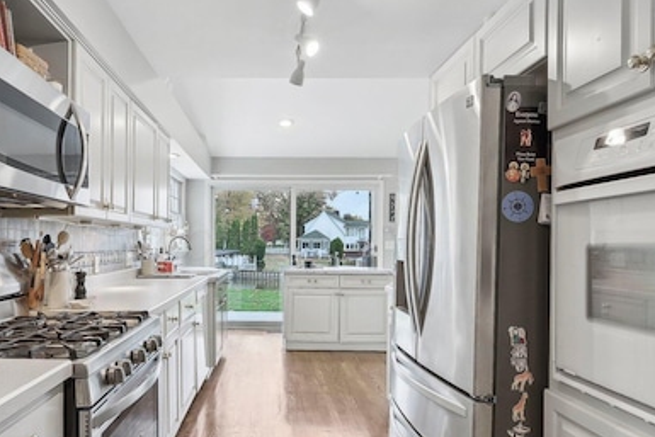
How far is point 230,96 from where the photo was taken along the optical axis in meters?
4.58

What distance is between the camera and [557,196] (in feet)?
5.13

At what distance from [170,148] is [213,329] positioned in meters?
1.63

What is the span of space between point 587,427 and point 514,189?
2.35 feet

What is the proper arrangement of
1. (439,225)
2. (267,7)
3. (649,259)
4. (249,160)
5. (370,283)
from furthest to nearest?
(249,160) > (370,283) > (267,7) > (439,225) > (649,259)

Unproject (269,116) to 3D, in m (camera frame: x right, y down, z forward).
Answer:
(-0.63, -1.06, 5.14)

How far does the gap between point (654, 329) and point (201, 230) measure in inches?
230

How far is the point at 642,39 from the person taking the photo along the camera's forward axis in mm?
1251

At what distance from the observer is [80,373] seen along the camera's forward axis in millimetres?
1131

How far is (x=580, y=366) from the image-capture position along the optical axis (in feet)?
4.68

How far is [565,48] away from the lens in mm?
1564

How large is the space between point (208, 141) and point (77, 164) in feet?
13.6

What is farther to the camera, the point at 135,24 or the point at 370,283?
the point at 370,283

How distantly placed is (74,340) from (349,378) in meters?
3.25

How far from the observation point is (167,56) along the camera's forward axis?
293 cm

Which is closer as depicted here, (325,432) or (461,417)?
(461,417)

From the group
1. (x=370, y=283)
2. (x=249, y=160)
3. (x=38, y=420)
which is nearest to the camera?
(x=38, y=420)

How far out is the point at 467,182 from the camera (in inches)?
68.3

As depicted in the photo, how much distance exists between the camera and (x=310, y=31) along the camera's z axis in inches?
104

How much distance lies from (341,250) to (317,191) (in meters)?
0.96

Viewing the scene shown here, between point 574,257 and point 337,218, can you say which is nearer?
point 574,257

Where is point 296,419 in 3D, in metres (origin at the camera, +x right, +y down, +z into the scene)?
(-0.21, 1.33, 3.17)

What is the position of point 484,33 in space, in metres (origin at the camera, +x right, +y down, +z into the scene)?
(0.63, -0.76, 2.17)
